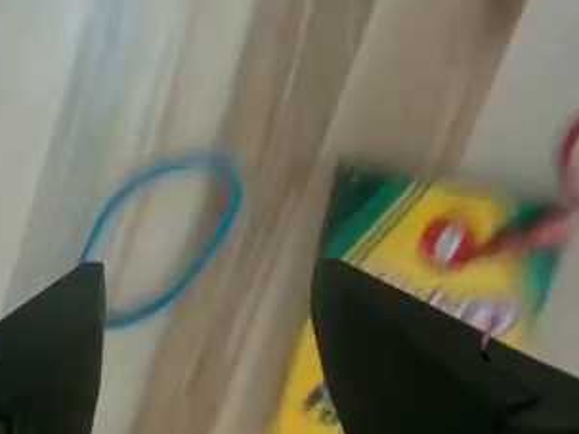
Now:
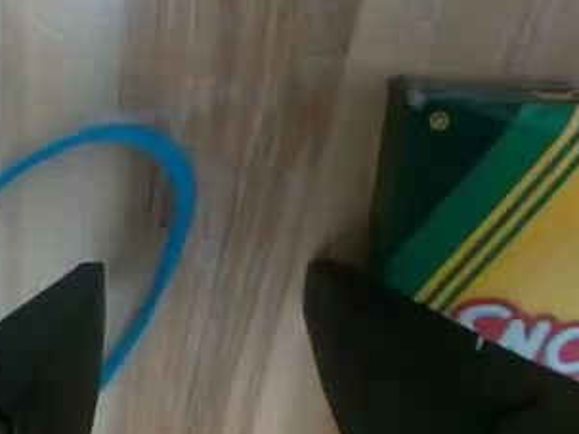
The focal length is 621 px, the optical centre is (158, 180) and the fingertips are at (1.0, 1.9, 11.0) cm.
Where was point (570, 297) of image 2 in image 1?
[407, 274]
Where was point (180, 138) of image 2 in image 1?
[237, 176]
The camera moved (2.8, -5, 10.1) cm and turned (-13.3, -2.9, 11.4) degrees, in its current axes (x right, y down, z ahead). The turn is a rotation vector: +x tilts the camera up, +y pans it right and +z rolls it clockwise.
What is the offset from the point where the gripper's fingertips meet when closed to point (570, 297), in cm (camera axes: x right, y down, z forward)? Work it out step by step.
In image 1: (407, 274)
Lens distortion: small
Corrected for the turn = (407, 274) rotated by (13.3, 2.9, -11.4) degrees = (444, 75)
Disparity in y = 75 - 297 = -222 px
Pixels from centre = 75 - 180 = -105 px
Depth = (focal length × move down - pixels from centre × move ahead) / disparity = (621 × (-5) - (-105) × 10.1) / (-222) = (-3105 - (-1060.5)) / (-222) = -2044.5 / (-222) = 9.2 cm
Right of the camera = (x - centre x) × depth / focal length = (570 - 158) × 9.2 / 621 = 6.1 cm
Down from the camera = (y - centre y) × depth / focal length = (297 - 180) × 9.2 / 621 = 1.7 cm
From the fingertips = (right, down, depth) - fingertips = (6.1, 1.7, 9.2) - (1.0, 1.9, 11.0) = (5.1, -0.2, -1.8) cm
Between the fingers? no
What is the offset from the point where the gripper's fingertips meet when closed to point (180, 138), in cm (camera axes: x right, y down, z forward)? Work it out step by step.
In image 1: (237, 176)
Lens distortion: small
Corrected for the turn = (237, 176) rotated by (13.3, 2.9, -11.4) degrees = (255, 10)
Disparity in y = 10 - 138 = -128 px
Pixels from centre = 10 - 180 = -170 px
Depth = (focal length × move down - pixels from centre × move ahead) / disparity = (621 × (-5) - (-170) × 10.1) / (-128) = (-3105 - (-1717)) / (-128) = -1388 / (-128) = 10.8 cm
Right of the camera = (x - centre x) × depth / focal length = (180 - 158) × 10.8 / 621 = 0.4 cm
Down from the camera = (y - centre y) × depth / focal length = (138 - 180) × 10.8 / 621 = -0.7 cm
From the fingertips = (right, down, depth) - fingertips = (0.4, -0.7, 10.8) - (1.0, 1.9, 11.0) = (-0.6, -2.6, -0.2) cm
Between the fingers? no
